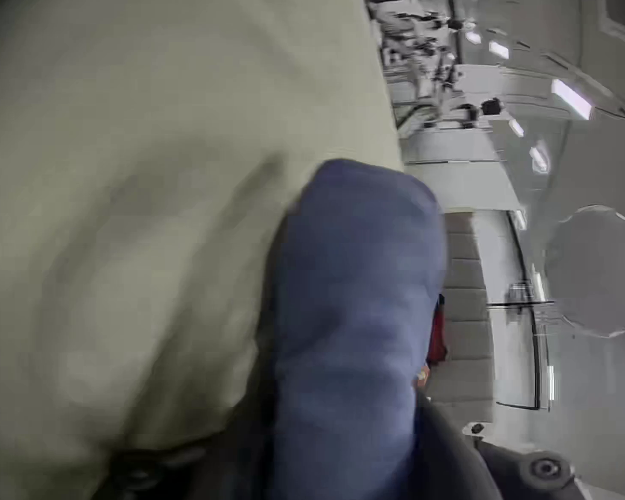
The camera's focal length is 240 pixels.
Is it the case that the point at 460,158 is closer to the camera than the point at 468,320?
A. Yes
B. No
B.
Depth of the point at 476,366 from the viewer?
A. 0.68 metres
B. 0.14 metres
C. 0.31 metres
A.
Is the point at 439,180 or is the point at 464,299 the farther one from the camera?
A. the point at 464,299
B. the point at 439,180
B.
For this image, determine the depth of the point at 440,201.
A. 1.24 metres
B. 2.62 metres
B.
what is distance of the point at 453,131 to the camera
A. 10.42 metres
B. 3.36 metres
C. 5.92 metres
B.
